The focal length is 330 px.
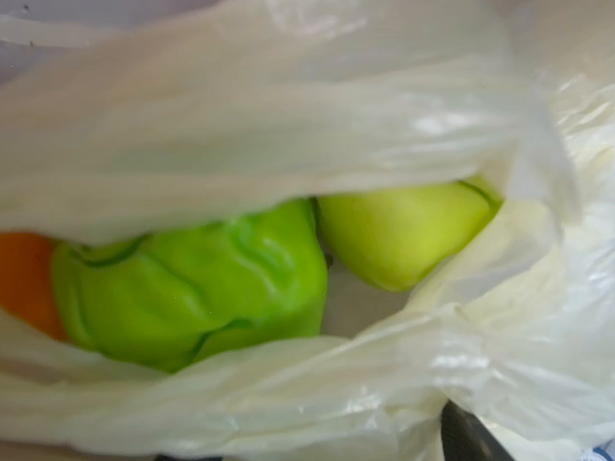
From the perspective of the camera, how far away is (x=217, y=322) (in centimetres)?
8.1

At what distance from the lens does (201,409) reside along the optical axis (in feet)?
0.24

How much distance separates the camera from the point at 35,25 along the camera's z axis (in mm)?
120

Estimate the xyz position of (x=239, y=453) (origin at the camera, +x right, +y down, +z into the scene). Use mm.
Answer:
(-15, 48, 76)

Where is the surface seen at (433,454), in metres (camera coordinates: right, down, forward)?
(0.037, 0.061, 0.091)

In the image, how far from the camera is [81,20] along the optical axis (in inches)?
4.80

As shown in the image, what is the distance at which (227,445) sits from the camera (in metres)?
0.07

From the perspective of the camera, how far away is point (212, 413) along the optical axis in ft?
0.24

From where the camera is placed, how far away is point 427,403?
86mm

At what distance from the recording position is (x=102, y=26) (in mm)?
122

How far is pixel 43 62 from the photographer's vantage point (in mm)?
120

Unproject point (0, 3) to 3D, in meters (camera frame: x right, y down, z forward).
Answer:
(-0.101, -0.071, 0.118)
